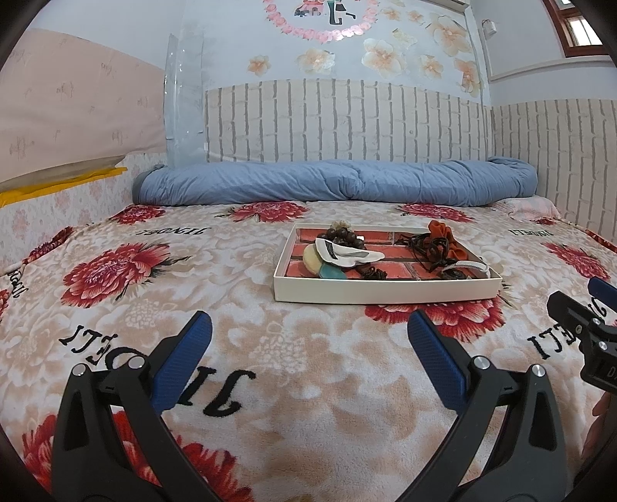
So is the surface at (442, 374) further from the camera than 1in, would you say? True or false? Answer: true
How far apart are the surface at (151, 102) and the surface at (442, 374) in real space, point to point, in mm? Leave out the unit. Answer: 1444
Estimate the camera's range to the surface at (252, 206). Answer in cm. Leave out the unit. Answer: 81.1
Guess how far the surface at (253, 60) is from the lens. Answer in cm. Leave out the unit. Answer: 102.6
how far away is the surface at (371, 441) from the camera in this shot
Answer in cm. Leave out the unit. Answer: 12.3
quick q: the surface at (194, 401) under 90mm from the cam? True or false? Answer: false
